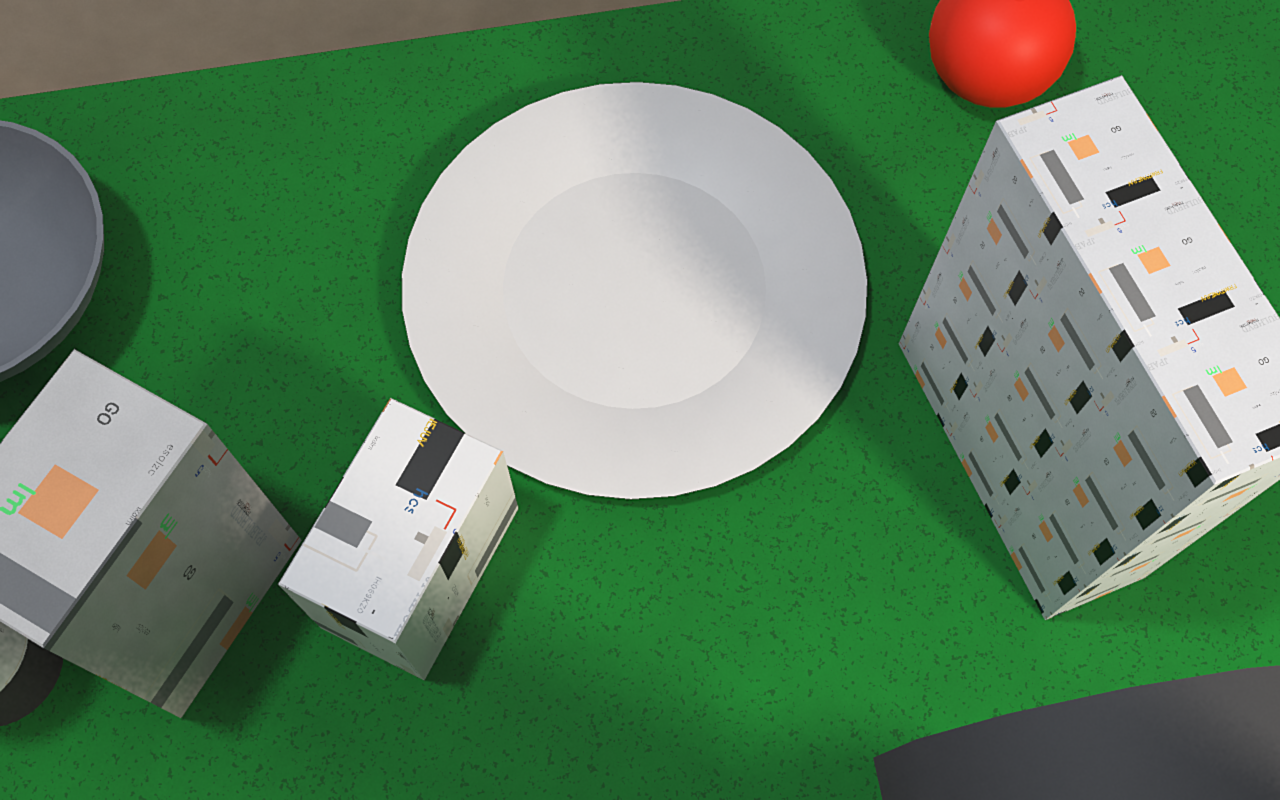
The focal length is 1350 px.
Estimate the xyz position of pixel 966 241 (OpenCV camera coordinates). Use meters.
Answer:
(0.136, -0.066, 0.565)

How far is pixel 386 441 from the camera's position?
0.578 meters

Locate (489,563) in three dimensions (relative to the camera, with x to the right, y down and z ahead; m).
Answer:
(-0.071, 0.078, 0.643)

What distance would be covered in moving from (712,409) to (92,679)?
12.41 inches

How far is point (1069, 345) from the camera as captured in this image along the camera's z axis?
20.10 inches

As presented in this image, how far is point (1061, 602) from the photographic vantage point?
60.7 centimetres

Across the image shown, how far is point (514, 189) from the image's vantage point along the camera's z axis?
70.9 cm

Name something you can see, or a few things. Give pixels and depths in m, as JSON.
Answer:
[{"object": "box", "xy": [130, 535], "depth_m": 0.490}]

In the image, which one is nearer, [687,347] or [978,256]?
[978,256]

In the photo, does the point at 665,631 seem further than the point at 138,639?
Yes

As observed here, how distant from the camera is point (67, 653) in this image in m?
0.489

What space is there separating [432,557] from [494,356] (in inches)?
5.70

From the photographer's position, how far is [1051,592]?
0.614m

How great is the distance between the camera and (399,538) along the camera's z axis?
1.843ft

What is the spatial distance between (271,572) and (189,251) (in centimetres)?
18.5

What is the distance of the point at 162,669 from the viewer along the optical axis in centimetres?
57.1

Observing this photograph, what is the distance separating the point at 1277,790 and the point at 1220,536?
17.95 inches

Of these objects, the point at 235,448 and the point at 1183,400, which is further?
the point at 235,448
